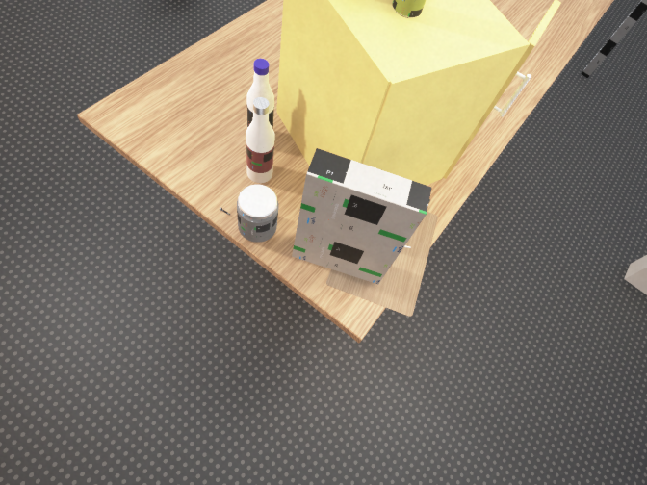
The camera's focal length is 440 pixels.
distance point column 248, row 116 and the bottle at column 260, row 143 13.3 centimeters
What is the distance between the camera and the box at column 356, row 216? 75.8 centimeters
Give the 3D distance separating the box at column 356, row 216 and the jar at column 257, row 213. 22.6 centimeters
Identify whichever of point column 316, row 454 and the jar at column 257, row 213 lies farther from the camera. point column 316, row 454
